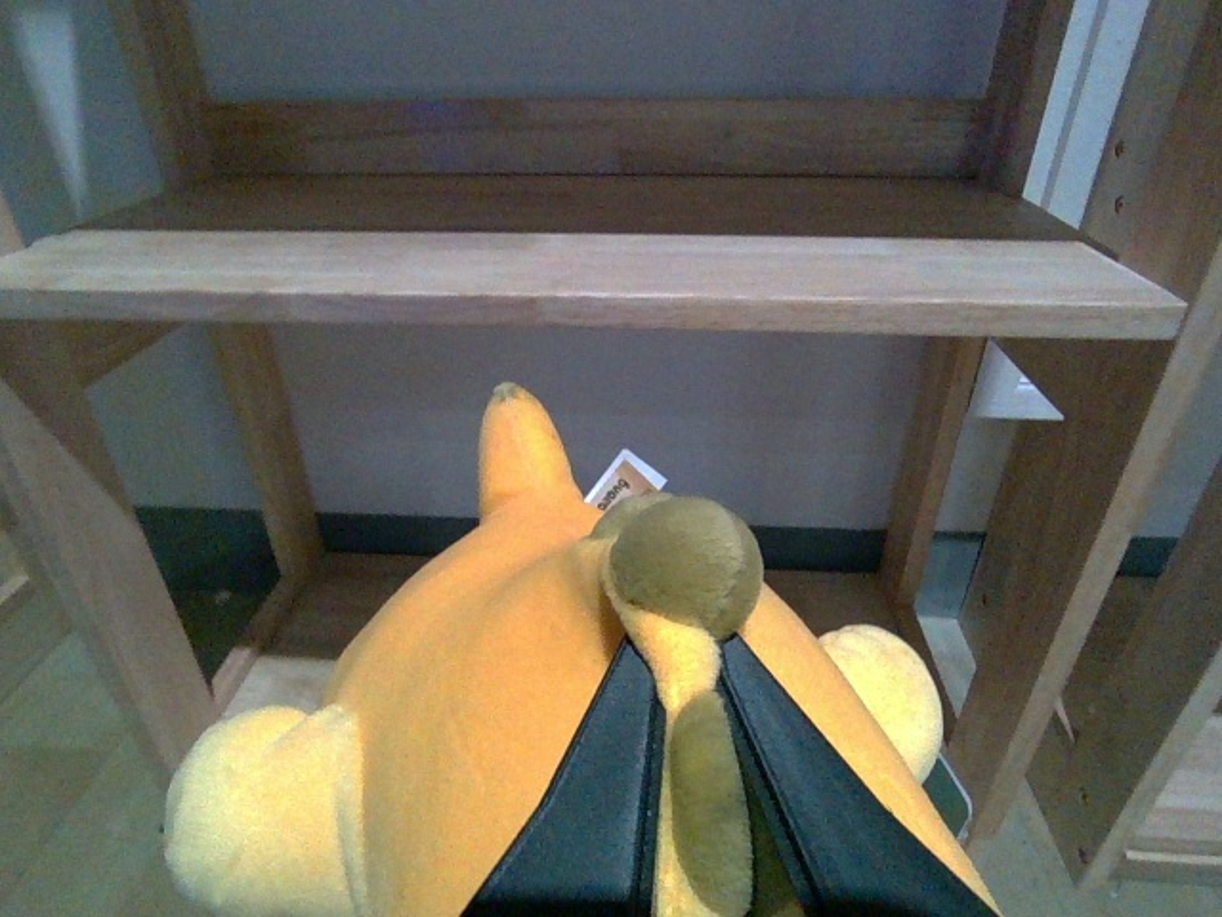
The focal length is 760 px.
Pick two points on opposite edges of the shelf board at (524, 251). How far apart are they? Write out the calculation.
Real span ≈ 61.5 cm
Edge pixels: (35, 245), (1110, 260)
Span in pixels = √((1110 − 35)² + (260 − 245)²) = 1075 px
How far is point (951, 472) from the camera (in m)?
0.694
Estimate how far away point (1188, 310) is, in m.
0.343
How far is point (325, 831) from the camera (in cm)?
14.5
